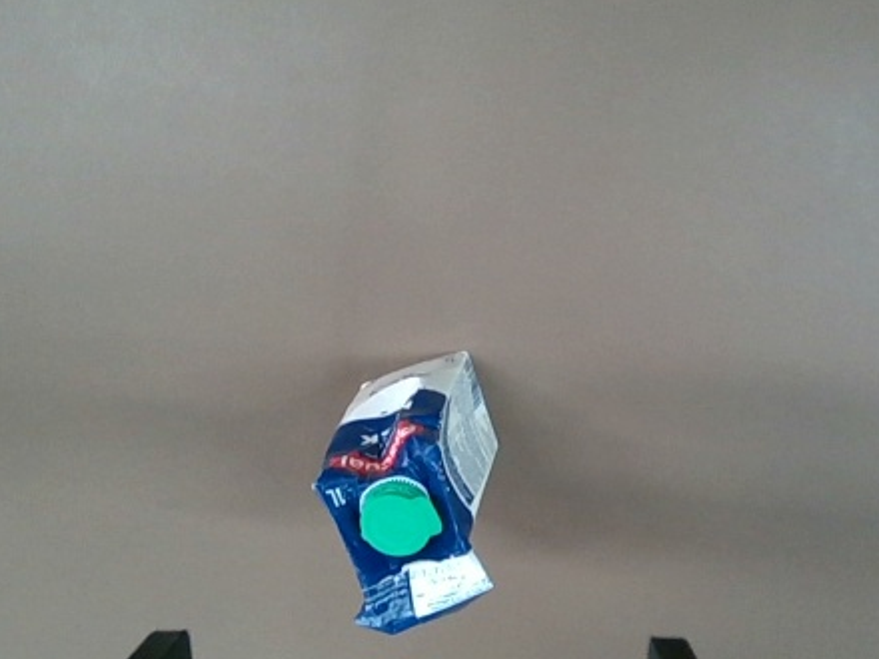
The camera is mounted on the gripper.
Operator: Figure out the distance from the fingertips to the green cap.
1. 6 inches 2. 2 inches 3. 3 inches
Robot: 1
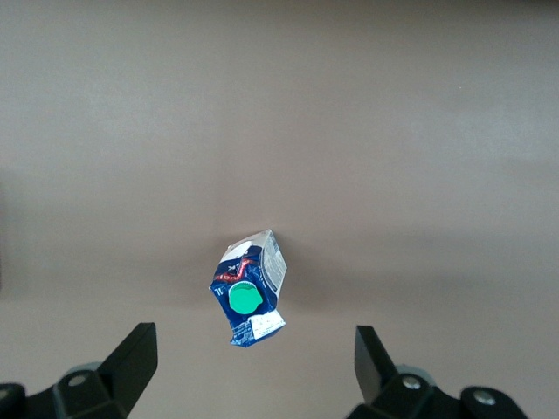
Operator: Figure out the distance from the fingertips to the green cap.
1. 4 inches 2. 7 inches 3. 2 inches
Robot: 2
